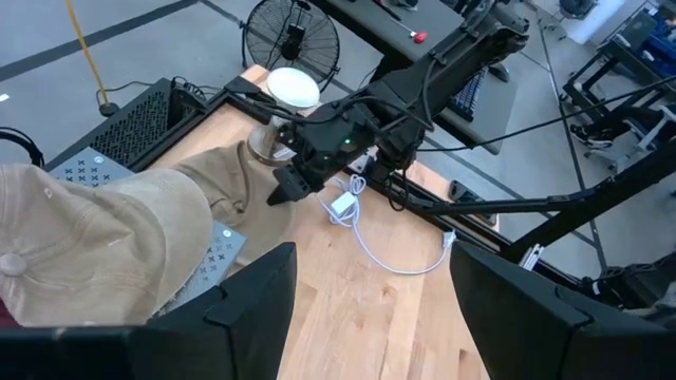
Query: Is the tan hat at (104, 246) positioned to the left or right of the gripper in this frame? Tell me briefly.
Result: The answer is left.
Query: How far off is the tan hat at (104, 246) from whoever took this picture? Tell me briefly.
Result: About 26.2 cm from the camera.
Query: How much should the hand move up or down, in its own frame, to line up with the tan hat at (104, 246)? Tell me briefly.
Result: You'd move 7.3 cm down.
